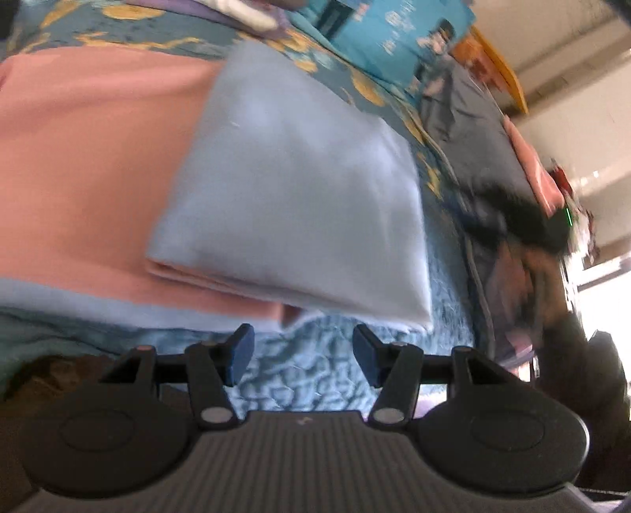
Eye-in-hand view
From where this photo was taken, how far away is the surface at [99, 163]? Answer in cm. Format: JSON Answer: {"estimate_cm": 19.3}
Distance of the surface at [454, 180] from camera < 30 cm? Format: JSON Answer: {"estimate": false}
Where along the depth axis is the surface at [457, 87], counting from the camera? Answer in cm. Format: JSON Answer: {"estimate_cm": 57.0}
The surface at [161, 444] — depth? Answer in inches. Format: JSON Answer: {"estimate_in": 1.8}
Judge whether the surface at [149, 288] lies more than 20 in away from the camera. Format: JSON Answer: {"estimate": false}
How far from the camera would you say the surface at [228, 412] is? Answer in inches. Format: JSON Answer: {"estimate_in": 2.4}
